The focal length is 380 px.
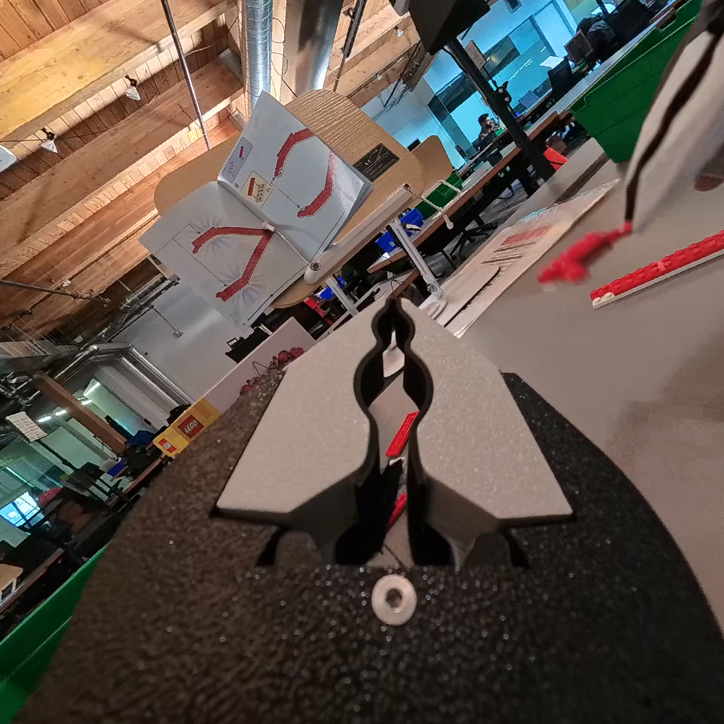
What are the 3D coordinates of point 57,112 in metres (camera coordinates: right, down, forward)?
(-2.213, -1.830, 2.814)

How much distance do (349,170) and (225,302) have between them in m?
0.214

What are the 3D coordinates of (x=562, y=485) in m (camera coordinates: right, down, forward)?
(0.037, 0.023, 0.068)

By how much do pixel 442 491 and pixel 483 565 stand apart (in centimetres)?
1.4

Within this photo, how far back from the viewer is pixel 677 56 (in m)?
0.183

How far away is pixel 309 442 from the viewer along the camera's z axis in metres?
0.079

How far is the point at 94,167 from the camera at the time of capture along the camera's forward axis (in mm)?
3878

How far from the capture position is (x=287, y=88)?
429.6cm

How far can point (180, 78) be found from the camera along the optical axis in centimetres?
396.0

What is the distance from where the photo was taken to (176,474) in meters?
0.074

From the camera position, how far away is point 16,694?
1.144 ft

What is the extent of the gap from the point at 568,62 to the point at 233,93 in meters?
4.237

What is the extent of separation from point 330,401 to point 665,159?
19.0 cm

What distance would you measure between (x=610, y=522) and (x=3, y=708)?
1.602ft

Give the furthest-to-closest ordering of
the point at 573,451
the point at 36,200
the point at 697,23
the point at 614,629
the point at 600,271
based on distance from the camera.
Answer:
1. the point at 36,200
2. the point at 600,271
3. the point at 697,23
4. the point at 573,451
5. the point at 614,629

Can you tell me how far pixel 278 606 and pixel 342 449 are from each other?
1.16 inches

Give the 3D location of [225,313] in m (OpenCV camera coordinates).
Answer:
(-0.162, -0.059, 0.460)

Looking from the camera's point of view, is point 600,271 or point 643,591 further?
point 600,271

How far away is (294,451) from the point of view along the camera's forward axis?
77 millimetres

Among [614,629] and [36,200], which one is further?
[36,200]

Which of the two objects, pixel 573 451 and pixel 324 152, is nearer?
pixel 573 451

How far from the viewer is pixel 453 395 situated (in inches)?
3.46

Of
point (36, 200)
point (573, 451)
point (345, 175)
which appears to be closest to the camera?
point (573, 451)
